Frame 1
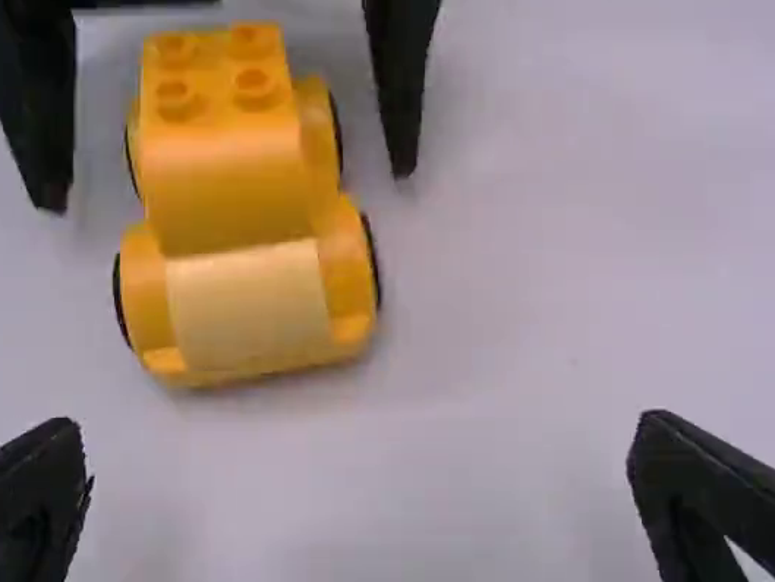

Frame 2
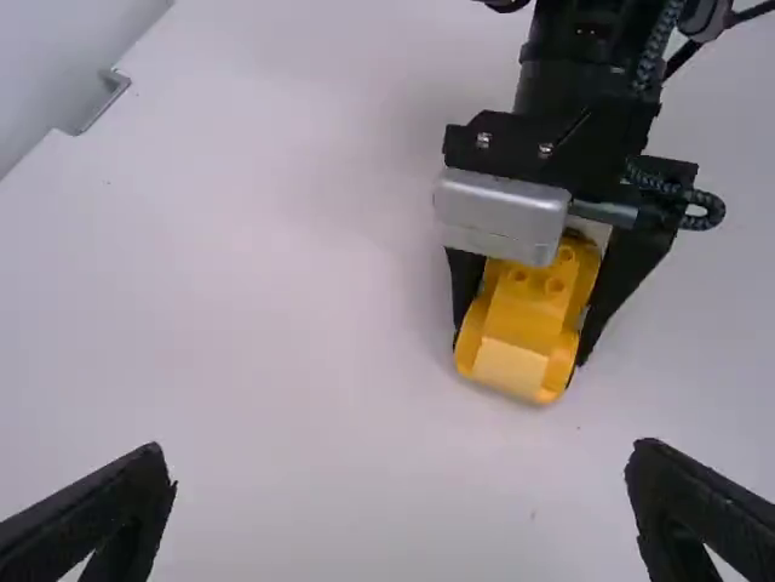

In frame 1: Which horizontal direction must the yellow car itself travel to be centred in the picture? right
